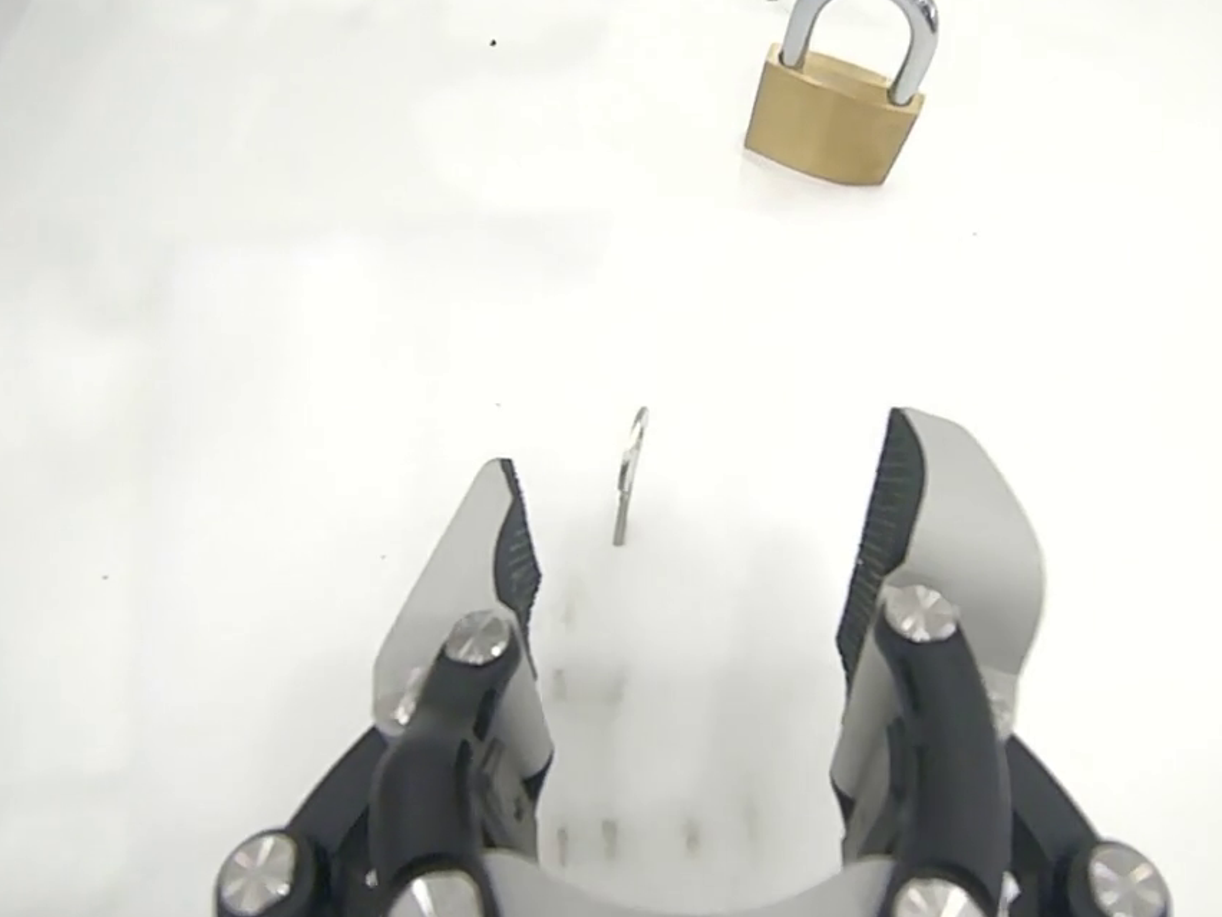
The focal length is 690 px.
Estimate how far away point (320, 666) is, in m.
0.152
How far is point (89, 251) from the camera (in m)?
0.182
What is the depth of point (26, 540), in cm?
15.6
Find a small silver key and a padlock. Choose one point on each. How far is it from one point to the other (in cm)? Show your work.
Small silver key: at (627, 468), depth ≈ 17.1 cm
Padlock: at (835, 111), depth ≈ 19.1 cm
Offset across the image ≈ 11.6 cm
Depth offset = 19.1 - 17.1 = 2.0 cm
Distance = √(offset across the image² + depth offset²) = √(11.6² + 2.0²) = 11.8 cm
